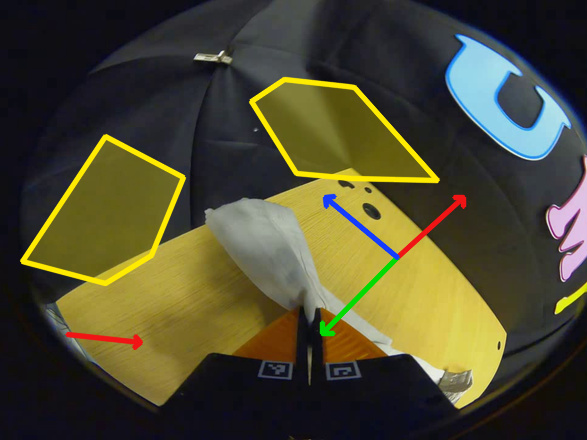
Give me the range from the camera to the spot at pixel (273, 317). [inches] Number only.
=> 7.4
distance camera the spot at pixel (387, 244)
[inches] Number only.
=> 14.2
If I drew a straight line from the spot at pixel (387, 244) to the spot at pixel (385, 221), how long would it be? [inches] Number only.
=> 3.2
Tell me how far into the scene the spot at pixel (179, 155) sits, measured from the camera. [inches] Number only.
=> 15.4
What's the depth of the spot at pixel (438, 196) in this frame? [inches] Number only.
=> 14.5
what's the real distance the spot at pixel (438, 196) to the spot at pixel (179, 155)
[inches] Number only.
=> 24.7
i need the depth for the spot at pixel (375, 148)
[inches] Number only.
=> 16.7
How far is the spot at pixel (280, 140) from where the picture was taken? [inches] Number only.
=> 19.5
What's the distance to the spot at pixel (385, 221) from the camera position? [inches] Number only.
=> 16.4
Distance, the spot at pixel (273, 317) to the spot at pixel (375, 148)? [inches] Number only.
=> 18.1
